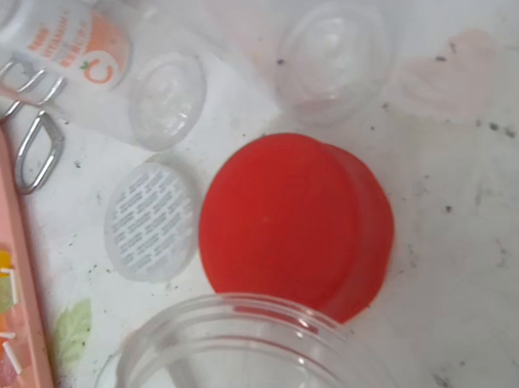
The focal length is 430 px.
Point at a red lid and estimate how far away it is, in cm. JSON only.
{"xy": [294, 223], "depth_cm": 14.4}
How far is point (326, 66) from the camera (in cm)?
18.2
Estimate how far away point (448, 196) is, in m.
0.150
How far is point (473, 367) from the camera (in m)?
0.138
